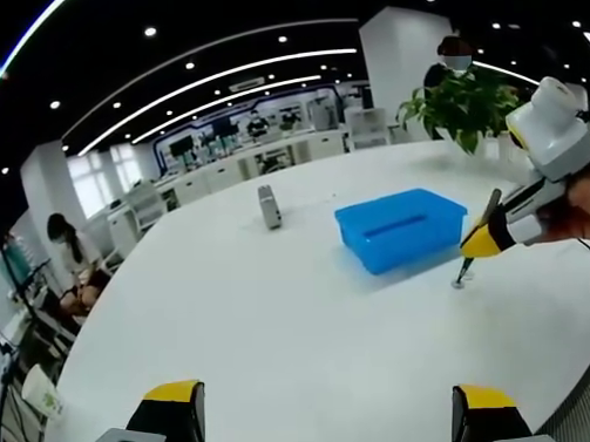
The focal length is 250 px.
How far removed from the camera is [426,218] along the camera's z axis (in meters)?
0.383

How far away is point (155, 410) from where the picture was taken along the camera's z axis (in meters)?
0.061

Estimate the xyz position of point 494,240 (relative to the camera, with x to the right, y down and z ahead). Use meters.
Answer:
(0.177, 0.010, 0.170)

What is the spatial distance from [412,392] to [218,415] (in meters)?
0.174

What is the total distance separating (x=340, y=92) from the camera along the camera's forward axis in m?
4.994

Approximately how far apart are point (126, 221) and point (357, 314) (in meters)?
3.033

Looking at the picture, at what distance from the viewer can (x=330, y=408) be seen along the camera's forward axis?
15.3 centimetres

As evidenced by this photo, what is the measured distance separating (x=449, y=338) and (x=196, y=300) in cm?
34.5

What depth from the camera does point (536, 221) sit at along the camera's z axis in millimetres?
128

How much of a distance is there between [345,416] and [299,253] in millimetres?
267

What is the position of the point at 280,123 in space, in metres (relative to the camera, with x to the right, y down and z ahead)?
(-0.354, -2.124, 5.105)

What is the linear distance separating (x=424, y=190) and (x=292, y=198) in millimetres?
359

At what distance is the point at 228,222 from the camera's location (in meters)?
0.640

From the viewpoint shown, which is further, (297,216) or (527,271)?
(297,216)

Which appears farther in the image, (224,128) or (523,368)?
(224,128)

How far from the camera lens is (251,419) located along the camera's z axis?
0.159 m

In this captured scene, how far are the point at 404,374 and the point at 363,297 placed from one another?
0.359ft

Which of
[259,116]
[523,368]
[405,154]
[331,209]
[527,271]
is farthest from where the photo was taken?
[259,116]

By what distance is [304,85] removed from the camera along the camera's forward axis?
193.32 inches

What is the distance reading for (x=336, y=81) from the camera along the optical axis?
4918 mm

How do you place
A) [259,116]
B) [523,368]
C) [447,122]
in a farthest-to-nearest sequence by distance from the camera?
1. [259,116]
2. [447,122]
3. [523,368]

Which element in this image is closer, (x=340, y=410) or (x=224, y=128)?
(x=340, y=410)

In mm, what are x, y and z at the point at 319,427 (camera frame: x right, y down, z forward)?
(13, 155, 140)
